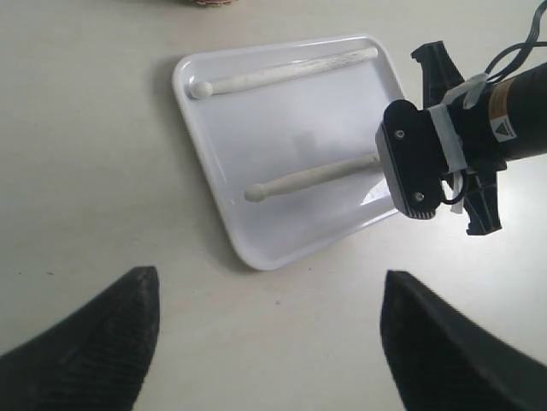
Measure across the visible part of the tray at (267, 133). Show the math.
Real size ≈ 19.7 cm
Edge pixels: (271, 45), (342, 237)
Size in the image = √((342 - 271)² + (237 - 45)²) = 205 px
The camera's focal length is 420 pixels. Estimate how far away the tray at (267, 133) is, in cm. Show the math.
Depth = focal length × real size / size in the image = 420 × 19.7 / 205 = 40.4 cm
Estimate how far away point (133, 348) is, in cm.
9.9
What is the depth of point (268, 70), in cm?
40.0
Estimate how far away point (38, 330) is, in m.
0.270
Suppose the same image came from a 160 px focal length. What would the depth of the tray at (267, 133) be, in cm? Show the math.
Depth = focal length × real size / size in the image = 160 × 19.7 / 205 = 15.4 cm
